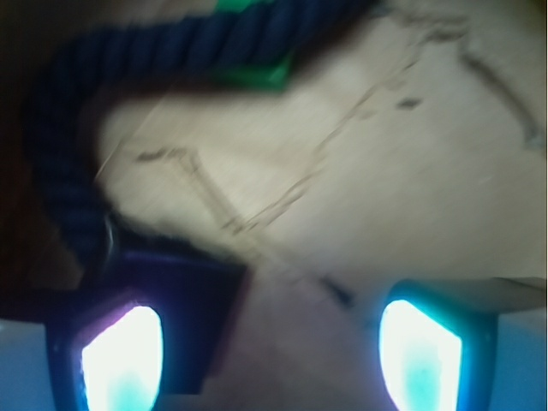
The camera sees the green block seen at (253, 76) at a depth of 10.0 centimetres.
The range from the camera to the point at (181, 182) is 10.5 centimetres.
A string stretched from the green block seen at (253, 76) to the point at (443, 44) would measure 7.2 centimetres.
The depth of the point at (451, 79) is 9.7 centimetres.
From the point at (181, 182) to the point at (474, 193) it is 10.7 centimetres.
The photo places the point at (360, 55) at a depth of 10.0 centimetres.
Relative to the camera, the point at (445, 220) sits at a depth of 9.8 centimetres.
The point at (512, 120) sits 9.5 centimetres from the camera.
